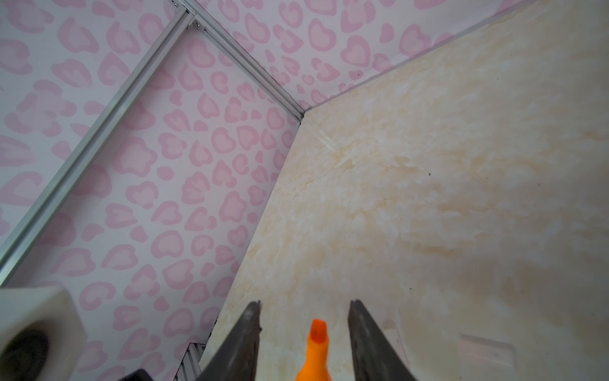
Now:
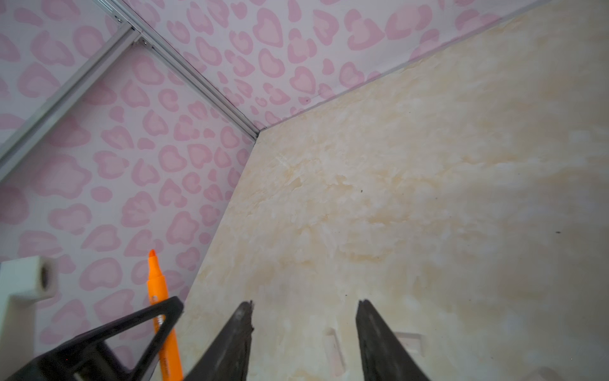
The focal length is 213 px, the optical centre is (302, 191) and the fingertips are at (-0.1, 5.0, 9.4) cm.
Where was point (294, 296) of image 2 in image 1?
[348, 282]
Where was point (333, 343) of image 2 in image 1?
[395, 337]
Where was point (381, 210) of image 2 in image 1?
[457, 196]
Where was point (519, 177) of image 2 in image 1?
out of view
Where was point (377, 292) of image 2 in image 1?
[451, 290]
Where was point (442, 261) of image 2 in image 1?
[546, 262]
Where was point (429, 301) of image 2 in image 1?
[526, 308]
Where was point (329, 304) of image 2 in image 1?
[389, 296]
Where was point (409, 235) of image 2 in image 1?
[497, 228]
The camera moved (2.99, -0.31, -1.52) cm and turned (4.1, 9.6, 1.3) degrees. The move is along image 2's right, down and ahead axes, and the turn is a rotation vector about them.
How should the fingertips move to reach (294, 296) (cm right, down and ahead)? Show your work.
Match in image 1: (348, 282)
Lens distortion: small
Corrected for the turn = (348, 282) rotated by (-4.1, -9.6, -1.3) degrees = (315, 298)
Shift in x = 315 - 294 = 21 px
Pixels from centre = 315 - 302 = 13 px
Depth = (focal length × move right - pixels from centre × move ahead) / shift = (213 × 2.99 - 13 × (-1.52)) / 21 = (636.87 - (-19.76)) / 21 = 656.63 / 21 = 31.3 cm
Right of the camera ≈ -1.2 cm
Down from the camera ≈ 14.4 cm
From the fingertips = (right, down, depth) - fingertips = (-1.2, 14.4, 31.3) - (-0.1, 5.0, 9.4) = (-1.1, 9.4, 21.9) cm
Between the fingers? no
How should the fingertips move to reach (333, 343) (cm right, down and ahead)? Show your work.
Match in image 1: (395, 337)
Lens distortion: small
Corrected for the turn = (395, 337) rotated by (-4.1, -9.6, -1.3) degrees = (362, 349)
Shift in x = 362 - 333 = 29 px
Pixels from centre = 362 - 302 = 60 px
Depth = (focal length × move right - pixels from centre × move ahead) / shift = (213 × 2.99 - 60 × (-1.52)) / 29 = (636.87 - (-91.2)) / 29 = 728.07 / 29 = 25.1 cm
Right of the camera ≈ 3.5 cm
Down from the camera ≈ 16.8 cm
From the fingertips = (right, down, depth) - fingertips = (3.5, 16.8, 25.1) - (-0.1, 5.0, 9.4) = (3.6, 11.8, 15.7) cm
Between the fingers? no
